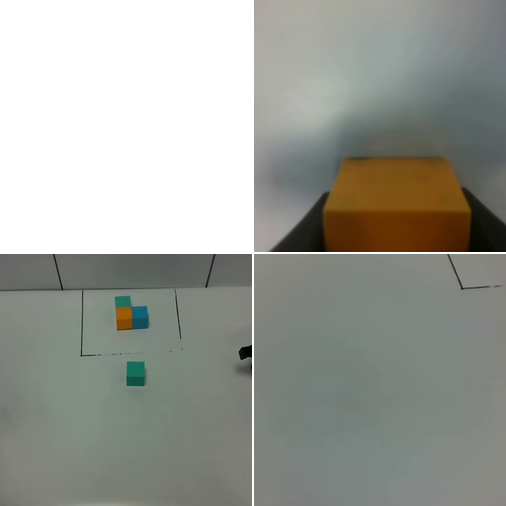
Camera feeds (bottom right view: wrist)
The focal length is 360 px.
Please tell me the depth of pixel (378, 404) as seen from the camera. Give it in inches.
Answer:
14.9 inches.
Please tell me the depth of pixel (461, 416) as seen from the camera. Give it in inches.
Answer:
14.8 inches.
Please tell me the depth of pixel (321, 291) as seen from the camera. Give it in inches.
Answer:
18.7 inches.
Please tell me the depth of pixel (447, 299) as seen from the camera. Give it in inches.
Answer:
18.8 inches.
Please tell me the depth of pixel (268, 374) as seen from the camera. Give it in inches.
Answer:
15.5 inches.
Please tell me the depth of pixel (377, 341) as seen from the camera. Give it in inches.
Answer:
16.9 inches.
